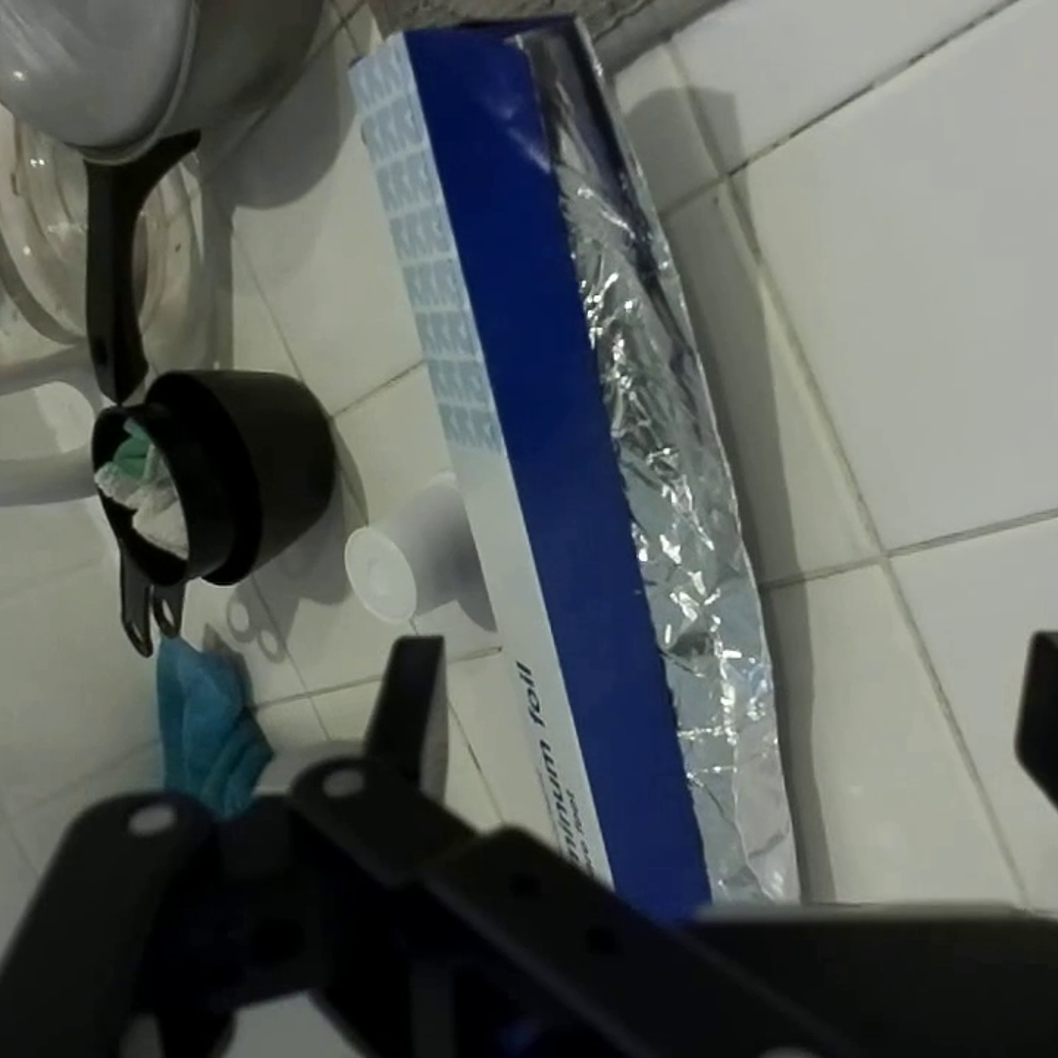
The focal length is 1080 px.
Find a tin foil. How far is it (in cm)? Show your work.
Pixel: (678, 479)
Endpoints: (622, 475), (723, 451)
Apparent span = √((723 - 622)² + (475 - 451)²) = 104 px
Real span ≈ 2.9 cm
Distance from the camera = focal length × real span / apparent span = 1080 × 2.9 / 104 = 30.1 cm
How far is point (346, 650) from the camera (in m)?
0.518
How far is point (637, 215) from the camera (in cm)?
27.5
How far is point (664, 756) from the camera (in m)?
0.327
